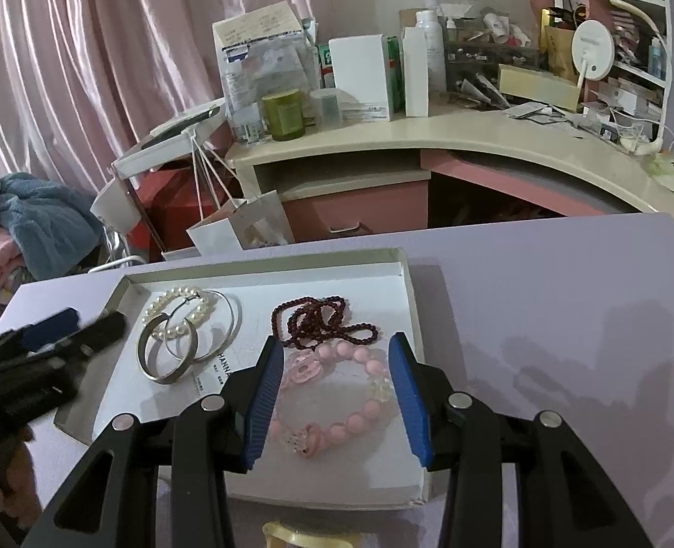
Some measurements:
(1) What's the camera depth reading for the spot at (541, 369)?
Solution: Roughly 0.177 meters from the viewpoint.
(2) Which has the lower depth value, the spot at (413, 363) or the spot at (111, 242)?
Solution: Looks like the spot at (413, 363).
(3) From this vantage point, how far off is the spot at (87, 170)?
Solution: Estimated at 0.818 meters.
(4) Need the closer of the spot at (583, 165) and the spot at (167, 338) to the camera.
Solution: Should be the spot at (167, 338).
